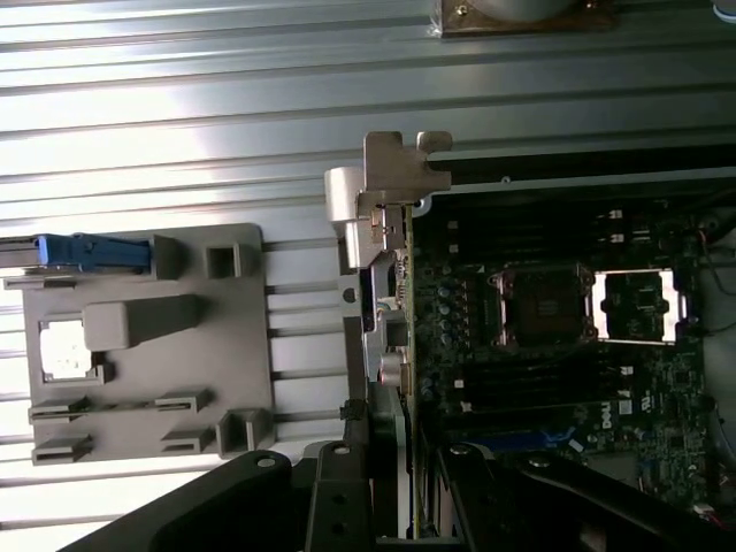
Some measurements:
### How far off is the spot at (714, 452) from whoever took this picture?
409 millimeters.

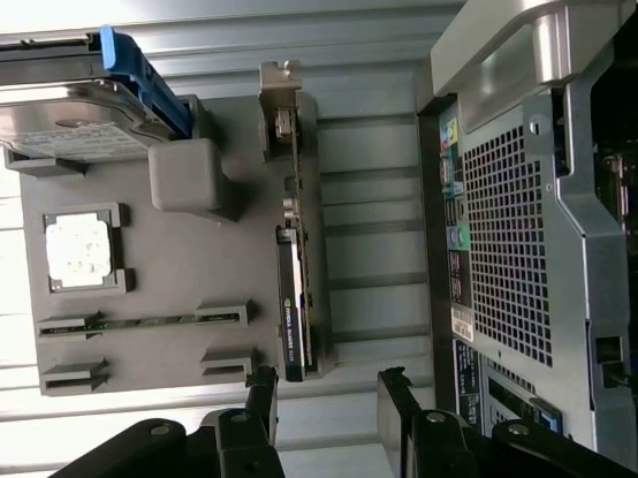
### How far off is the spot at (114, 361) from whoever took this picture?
327 millimeters.

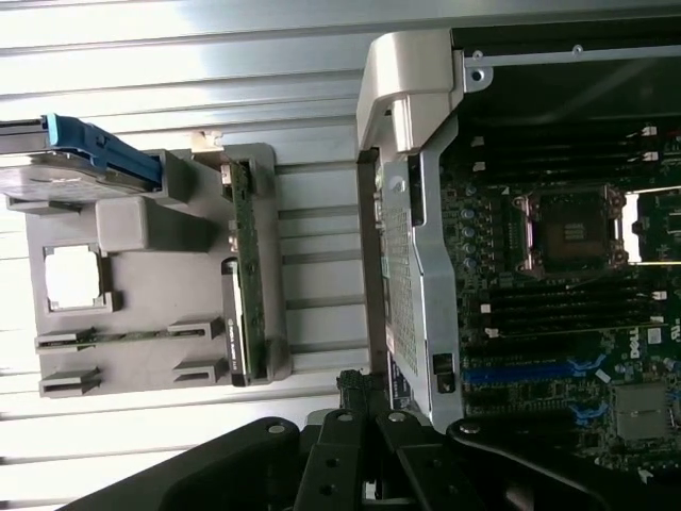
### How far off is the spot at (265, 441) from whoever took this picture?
94 millimeters.

